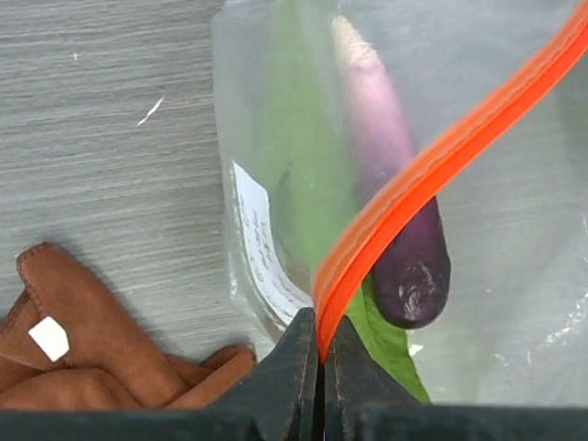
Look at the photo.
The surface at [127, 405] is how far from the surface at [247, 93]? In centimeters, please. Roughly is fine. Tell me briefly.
The straight-line distance between the surface at [247, 93] and the surface at [127, 405] is 21 cm.
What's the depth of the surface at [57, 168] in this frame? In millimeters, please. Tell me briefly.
From where the picture was taken, the surface at [57, 168] is about 357 mm away.
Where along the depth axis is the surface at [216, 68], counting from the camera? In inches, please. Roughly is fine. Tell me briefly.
The camera is separated from the surface at [216, 68] by 14 in.
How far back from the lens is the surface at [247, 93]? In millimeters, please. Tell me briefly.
In this image, the depth of the surface at [247, 93] is roughly 354 mm.
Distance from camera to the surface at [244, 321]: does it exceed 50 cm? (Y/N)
N
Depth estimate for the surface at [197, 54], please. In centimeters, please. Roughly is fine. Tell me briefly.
The camera is separated from the surface at [197, 54] by 36 cm.
